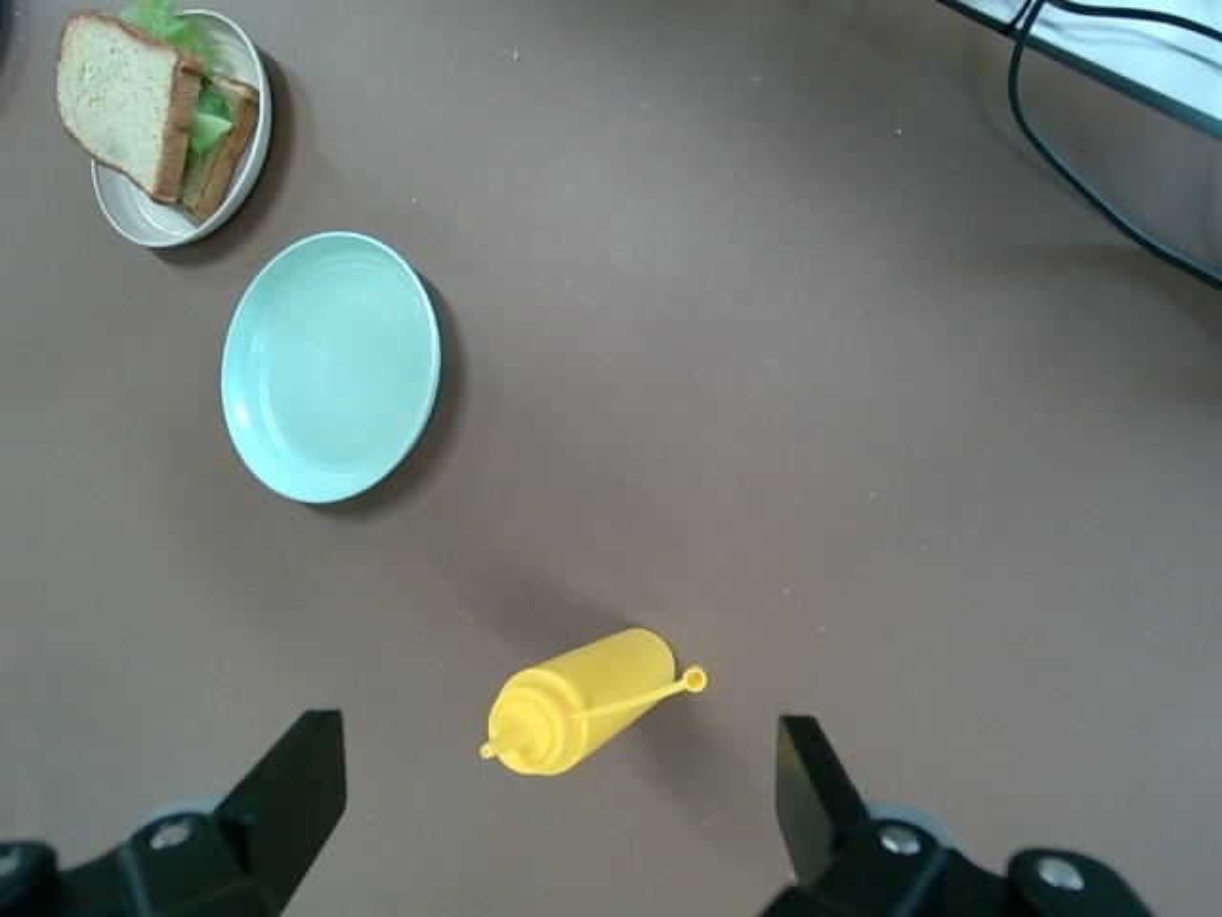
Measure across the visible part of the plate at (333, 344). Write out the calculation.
True size ~ 19.7 cm
Opposite edges: (331, 234), (331, 501)
Apparent size = 501 - 234 = 267 px
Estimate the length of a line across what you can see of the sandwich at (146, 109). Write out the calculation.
True size ~ 12.9 cm
Opposite edges: (97, 159), (209, 47)
Apparent size = sqrt((209 - 97)**2 + (159 - 47)**2) = 158 px
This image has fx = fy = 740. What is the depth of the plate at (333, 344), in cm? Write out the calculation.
Distance from the camera = focal length * true size / apparent size = 740 * 19.7 / 267 = 54.6 cm
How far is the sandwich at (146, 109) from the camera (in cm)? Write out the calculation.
Distance from the camera = focal length * true size / apparent size = 740 * 12.9 / 158 = 60.4 cm
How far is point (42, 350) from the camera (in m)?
0.69
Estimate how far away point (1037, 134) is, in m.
0.40
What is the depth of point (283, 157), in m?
0.60
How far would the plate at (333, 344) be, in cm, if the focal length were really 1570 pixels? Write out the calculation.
Distance from the camera = focal length * true size / apparent size = 1570 * 19.7 / 267 = 115.8 cm
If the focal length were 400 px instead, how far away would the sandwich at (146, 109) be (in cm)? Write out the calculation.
Distance from the camera = focal length * true size / apparent size = 400 * 12.9 / 158 = 32.7 cm
